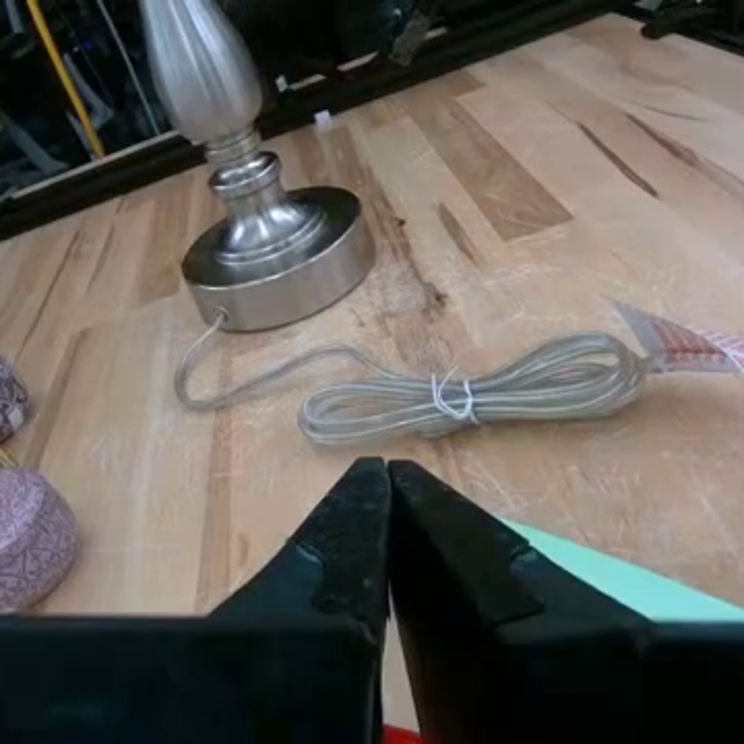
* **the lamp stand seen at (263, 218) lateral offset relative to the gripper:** 46 millimeters to the left
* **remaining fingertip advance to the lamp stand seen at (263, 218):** 339 millimeters
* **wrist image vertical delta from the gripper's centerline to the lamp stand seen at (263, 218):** 6 millimeters up
